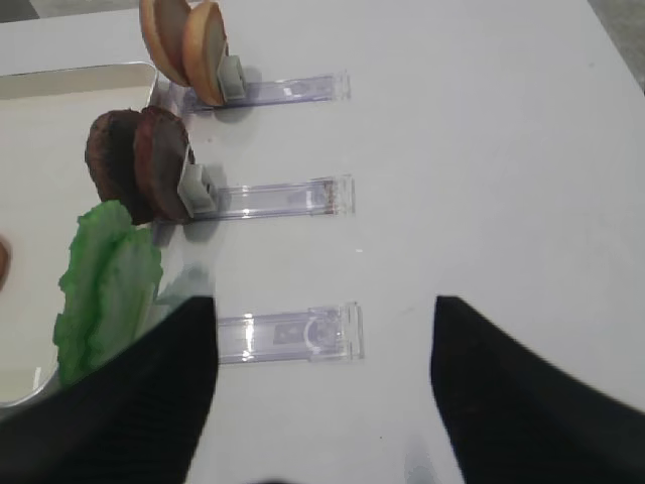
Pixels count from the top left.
Estimate how far from the lens the surface at (382,227) is. A rough figure will do.
I'd say 40cm.

Say the depth of the lettuce @ (106,292). A rough figure will do.
It's 27cm away.

Camera distance of the surface at (191,90)? A rough figure will do.
About 53cm.

